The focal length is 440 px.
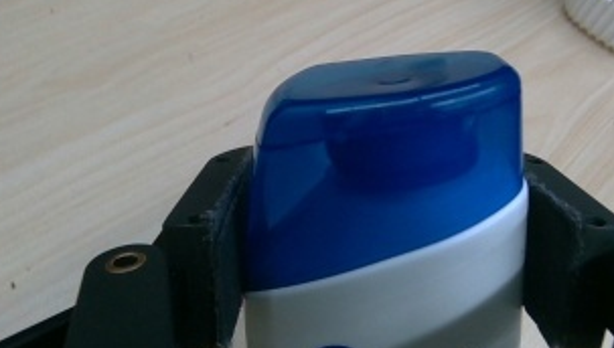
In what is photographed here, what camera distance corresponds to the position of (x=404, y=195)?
0.072 metres

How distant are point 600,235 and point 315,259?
0.152ft

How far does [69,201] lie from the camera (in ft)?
0.694

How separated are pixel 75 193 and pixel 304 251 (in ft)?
0.571

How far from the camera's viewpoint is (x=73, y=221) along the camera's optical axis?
0.207 meters

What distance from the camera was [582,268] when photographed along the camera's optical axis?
70mm

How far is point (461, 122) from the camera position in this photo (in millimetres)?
69

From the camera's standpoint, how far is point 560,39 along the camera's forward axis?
30.5 centimetres

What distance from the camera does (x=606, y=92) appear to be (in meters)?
0.284

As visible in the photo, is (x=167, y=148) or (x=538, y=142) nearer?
(x=167, y=148)

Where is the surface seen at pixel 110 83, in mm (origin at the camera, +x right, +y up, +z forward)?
(-108, 50, 246)

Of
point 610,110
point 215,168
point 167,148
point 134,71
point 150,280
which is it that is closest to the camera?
point 150,280

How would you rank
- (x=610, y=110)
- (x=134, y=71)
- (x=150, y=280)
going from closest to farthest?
(x=150, y=280)
(x=134, y=71)
(x=610, y=110)

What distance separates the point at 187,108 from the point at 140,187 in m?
0.051

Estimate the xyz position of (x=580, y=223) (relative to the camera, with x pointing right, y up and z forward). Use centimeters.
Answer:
(4.5, -0.8, 6.9)

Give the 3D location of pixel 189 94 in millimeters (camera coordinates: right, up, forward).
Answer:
(-65, 45, 248)

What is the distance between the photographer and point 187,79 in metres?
0.253

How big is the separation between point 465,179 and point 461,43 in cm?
25.1

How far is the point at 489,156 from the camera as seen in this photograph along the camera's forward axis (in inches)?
2.86

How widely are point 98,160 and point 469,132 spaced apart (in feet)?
0.656

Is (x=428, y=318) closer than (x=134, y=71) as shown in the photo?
Yes

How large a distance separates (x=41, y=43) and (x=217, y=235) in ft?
0.795
